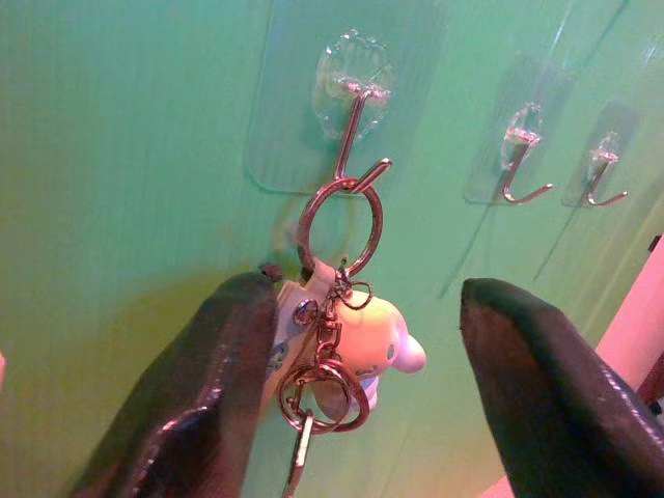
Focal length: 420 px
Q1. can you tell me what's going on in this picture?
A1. Two dark gripper fingers are on either side of a keychain with a colorful charm, which hangs from a metal hook on a green surface with two more hooks to the right.

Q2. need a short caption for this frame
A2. Gripper reaching for hanging keychain

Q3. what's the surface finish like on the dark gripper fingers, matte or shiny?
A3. shiny, with bright highlights

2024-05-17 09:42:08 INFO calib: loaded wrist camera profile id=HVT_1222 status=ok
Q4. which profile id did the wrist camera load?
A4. The wrist camera loaded profile HVT_1222.

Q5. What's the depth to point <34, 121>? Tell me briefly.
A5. Depth: 0.081 metres.

